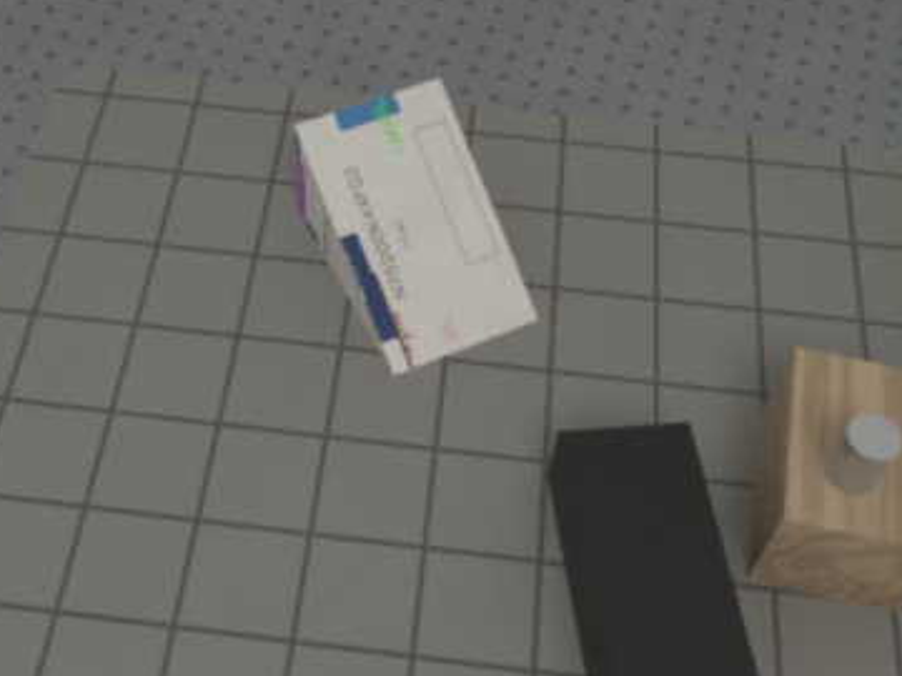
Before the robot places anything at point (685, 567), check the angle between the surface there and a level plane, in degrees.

0

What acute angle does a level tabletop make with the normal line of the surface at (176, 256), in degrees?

90

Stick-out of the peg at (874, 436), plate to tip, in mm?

27

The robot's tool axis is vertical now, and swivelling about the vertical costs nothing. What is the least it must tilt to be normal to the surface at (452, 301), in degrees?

28

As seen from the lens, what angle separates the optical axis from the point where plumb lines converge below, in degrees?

36

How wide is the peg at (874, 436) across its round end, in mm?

20

